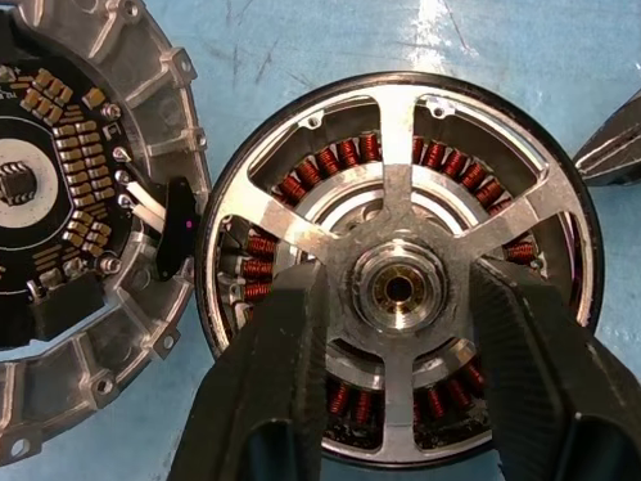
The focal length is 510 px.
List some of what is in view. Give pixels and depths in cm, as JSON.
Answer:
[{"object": "lid", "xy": [54, 184], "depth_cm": 11.2}, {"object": "spoked rotor", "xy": [397, 269], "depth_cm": 10.6}]

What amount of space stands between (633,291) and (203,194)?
0.136m

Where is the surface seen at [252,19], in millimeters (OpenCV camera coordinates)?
(-29, -94, 215)

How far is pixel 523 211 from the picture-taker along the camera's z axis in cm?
11.2

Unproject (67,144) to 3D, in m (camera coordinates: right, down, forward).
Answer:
(-0.055, -0.021, 0.112)

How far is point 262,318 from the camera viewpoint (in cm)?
8.1

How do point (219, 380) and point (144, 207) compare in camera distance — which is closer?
point (219, 380)

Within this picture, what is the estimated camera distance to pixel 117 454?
15.7 centimetres

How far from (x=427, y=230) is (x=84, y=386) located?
0.267ft

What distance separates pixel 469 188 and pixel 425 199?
0.038 feet

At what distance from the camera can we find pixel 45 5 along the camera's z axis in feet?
0.331

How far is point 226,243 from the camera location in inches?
5.14

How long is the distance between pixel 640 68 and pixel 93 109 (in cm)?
19.4

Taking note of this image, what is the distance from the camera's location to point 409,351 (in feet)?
0.354

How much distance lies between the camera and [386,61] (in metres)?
0.200

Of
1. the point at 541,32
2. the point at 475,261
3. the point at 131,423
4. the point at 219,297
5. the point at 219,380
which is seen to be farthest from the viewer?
the point at 541,32

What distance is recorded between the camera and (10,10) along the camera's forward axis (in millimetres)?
99

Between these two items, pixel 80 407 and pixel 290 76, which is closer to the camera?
pixel 80 407
